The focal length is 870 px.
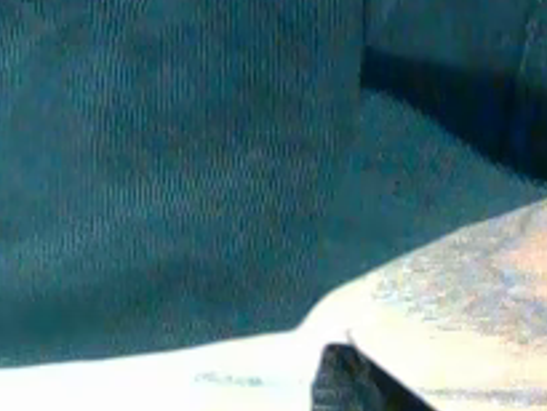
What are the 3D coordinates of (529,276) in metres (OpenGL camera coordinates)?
(0.050, -0.014, -0.199)

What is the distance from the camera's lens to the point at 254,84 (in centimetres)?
15.6

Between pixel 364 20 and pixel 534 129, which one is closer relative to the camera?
pixel 364 20

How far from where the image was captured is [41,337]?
0.189m

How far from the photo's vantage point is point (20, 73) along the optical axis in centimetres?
14.6

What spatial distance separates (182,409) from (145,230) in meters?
0.057

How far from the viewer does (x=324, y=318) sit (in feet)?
0.654

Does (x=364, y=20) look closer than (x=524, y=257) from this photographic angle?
Yes

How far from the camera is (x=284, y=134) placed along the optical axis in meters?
0.163

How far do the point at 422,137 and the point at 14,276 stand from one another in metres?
0.085

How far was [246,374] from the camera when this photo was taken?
0.674 feet

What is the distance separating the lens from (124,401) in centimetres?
20.6

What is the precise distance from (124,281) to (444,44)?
7.7 centimetres

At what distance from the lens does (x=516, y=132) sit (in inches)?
7.03

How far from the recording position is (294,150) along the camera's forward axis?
16.6 cm

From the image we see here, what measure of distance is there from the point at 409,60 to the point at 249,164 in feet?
0.115

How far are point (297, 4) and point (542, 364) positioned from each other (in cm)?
10.4

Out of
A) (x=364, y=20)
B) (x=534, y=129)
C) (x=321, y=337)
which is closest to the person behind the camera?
(x=364, y=20)

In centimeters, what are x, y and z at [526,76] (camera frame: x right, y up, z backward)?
(4.5, 2.4, -17.3)

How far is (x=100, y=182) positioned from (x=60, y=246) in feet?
0.064

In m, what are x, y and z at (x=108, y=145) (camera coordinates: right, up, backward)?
(-0.030, 0.011, -0.157)

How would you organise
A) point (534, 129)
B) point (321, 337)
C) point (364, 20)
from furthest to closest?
1. point (321, 337)
2. point (534, 129)
3. point (364, 20)

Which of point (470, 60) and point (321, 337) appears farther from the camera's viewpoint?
point (321, 337)
